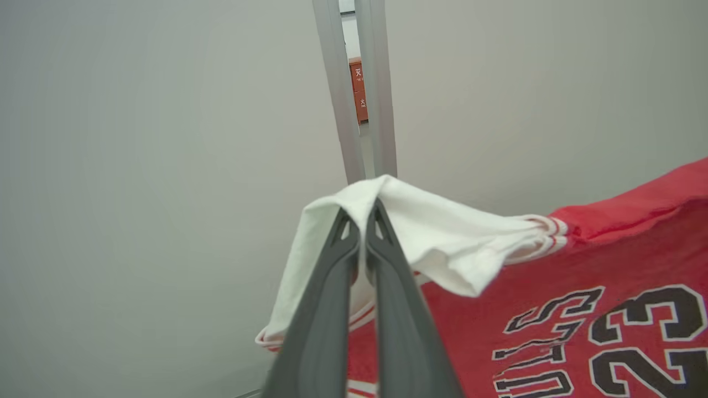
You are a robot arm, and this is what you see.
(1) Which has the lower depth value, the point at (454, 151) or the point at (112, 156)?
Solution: The point at (112, 156)
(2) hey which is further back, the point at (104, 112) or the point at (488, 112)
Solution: The point at (488, 112)
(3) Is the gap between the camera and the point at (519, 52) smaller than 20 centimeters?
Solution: No
